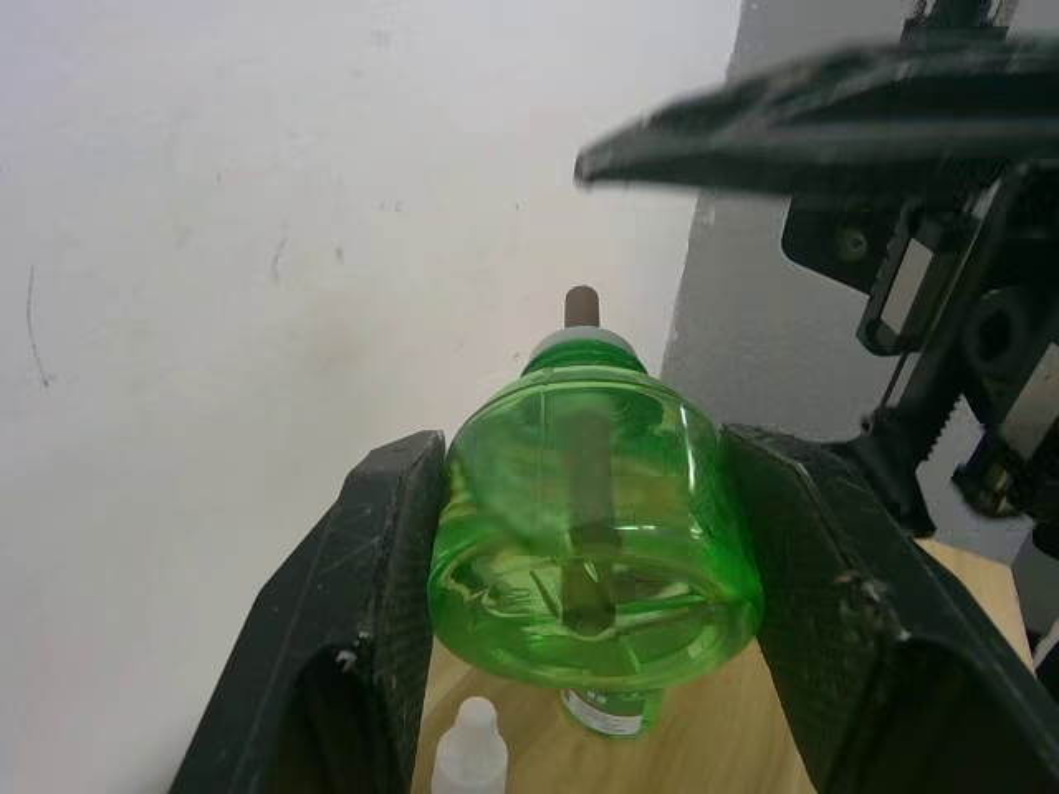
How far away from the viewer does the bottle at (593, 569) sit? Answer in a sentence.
The distance from the camera to the bottle at (593, 569) is 7.6 centimeters.
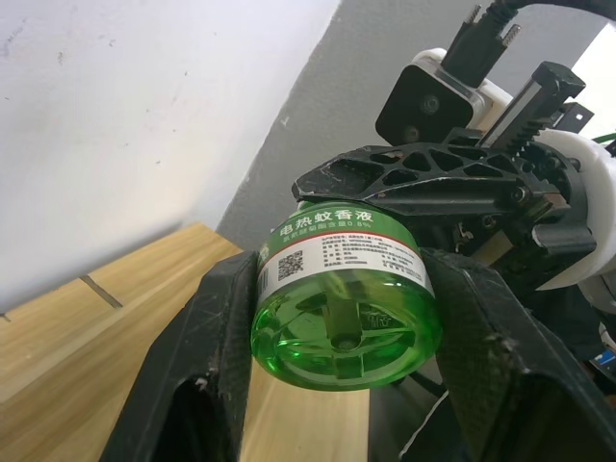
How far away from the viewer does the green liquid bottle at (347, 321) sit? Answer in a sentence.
The distance from the camera to the green liquid bottle at (347, 321) is 7.8 centimeters.
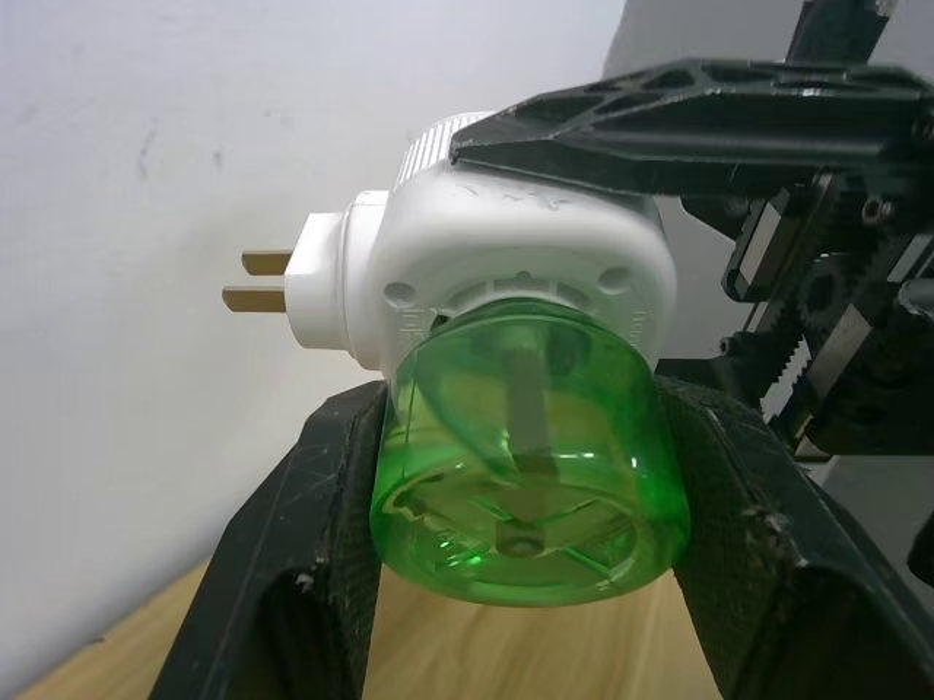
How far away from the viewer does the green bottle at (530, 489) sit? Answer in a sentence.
The distance from the camera to the green bottle at (530, 489) is 7.0 centimeters.
